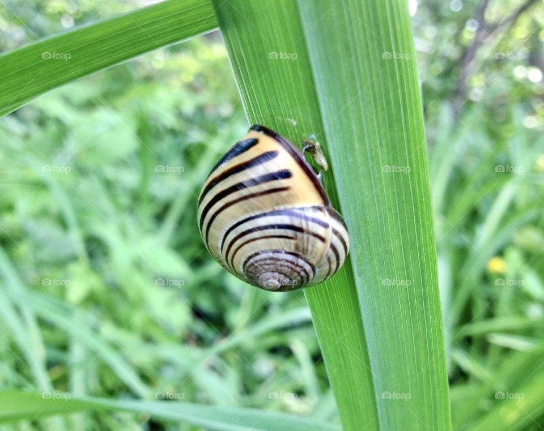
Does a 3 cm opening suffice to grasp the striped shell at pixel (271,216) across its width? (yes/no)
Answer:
yes
